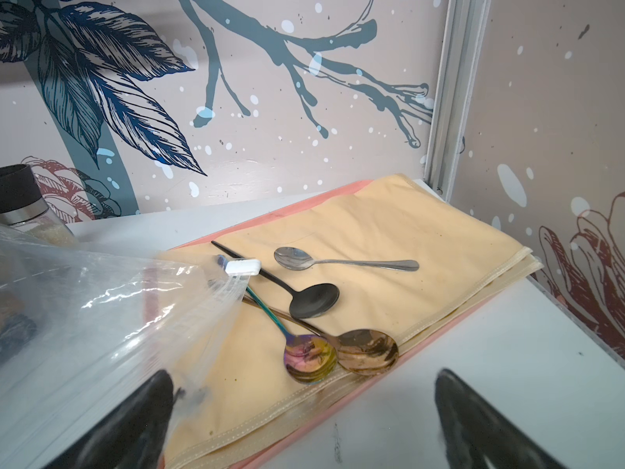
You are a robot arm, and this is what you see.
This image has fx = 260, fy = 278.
Measuring sideways from the peach cloth @ (411, 227), which edge of the frame, left or right, could a ruler reach only in the longest distance? -> Left
From the camera's perspective, should a hand pushing the white zip slider @ (243, 267) sideways away from the gripper start on its left or right side? -> Right
